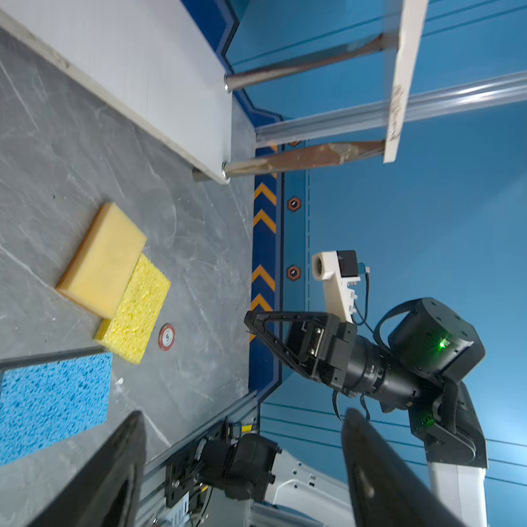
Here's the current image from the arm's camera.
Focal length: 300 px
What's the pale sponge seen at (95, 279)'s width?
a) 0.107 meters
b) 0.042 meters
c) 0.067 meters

c

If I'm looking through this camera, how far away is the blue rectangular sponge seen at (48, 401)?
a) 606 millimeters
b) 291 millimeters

b

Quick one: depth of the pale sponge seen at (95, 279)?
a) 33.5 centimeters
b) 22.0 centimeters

a

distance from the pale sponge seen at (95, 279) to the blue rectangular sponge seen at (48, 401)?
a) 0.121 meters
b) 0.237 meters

a

